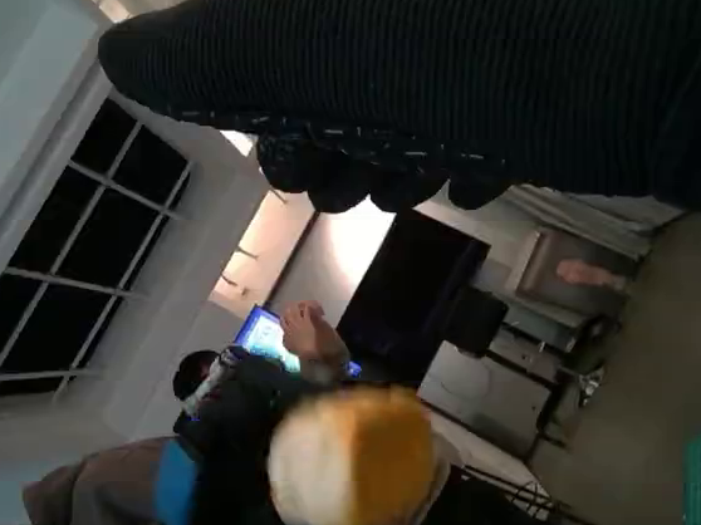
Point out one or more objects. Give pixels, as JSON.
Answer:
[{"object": "person", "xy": [240, 393]}]

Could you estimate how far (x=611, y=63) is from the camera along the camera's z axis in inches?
2.27

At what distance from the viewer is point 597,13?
0.06 meters

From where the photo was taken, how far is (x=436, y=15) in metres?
0.07

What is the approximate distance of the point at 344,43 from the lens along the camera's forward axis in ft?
0.23

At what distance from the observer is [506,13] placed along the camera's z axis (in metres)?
0.06

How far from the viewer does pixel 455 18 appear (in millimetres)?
65

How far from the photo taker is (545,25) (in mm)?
61
